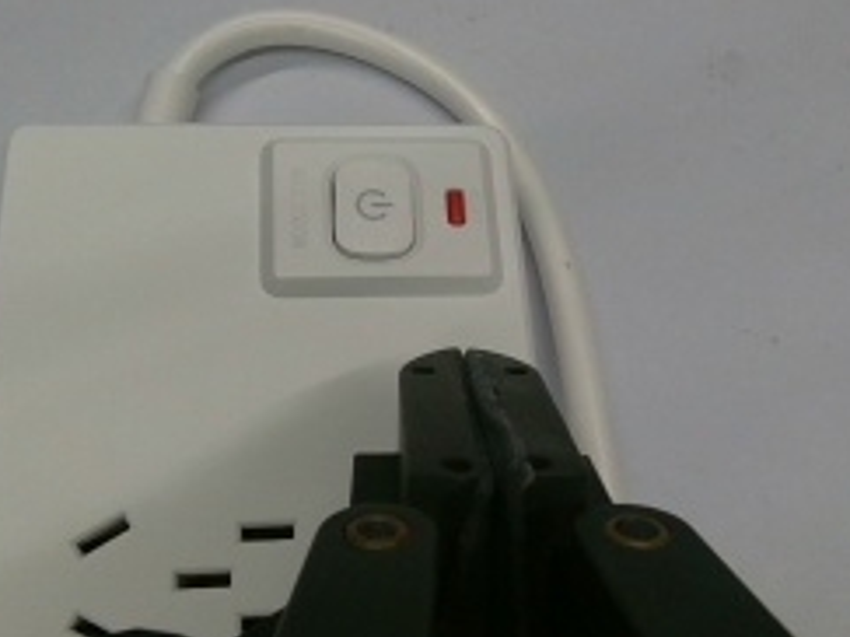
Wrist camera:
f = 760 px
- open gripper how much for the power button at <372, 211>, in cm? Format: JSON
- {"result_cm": 1.3}
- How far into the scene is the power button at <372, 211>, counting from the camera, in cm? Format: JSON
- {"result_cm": 12.3}
